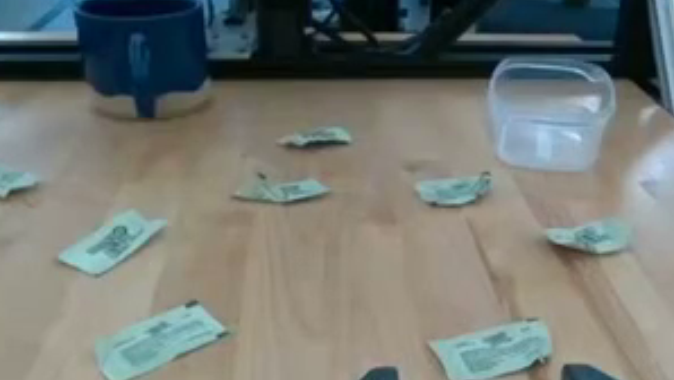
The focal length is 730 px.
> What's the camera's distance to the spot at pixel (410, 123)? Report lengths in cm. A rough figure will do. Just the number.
64
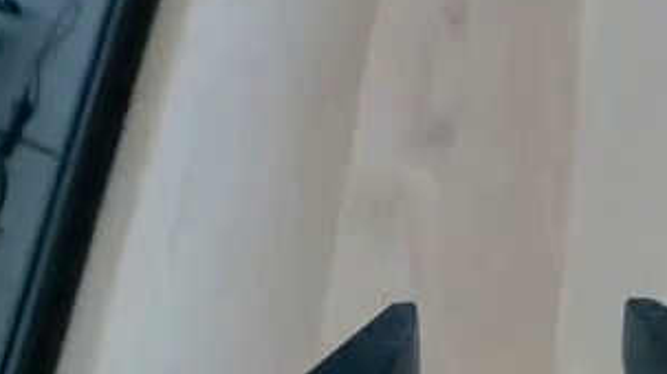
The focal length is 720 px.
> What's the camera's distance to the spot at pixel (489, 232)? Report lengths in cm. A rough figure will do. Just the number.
24
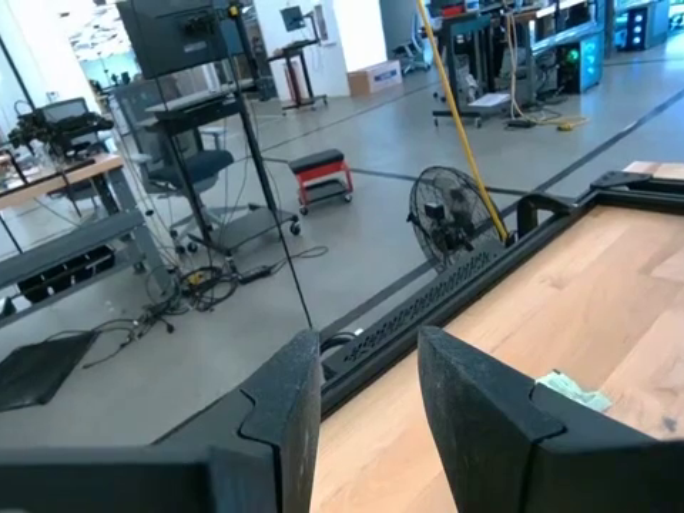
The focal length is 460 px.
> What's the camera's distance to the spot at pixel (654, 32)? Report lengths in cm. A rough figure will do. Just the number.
551
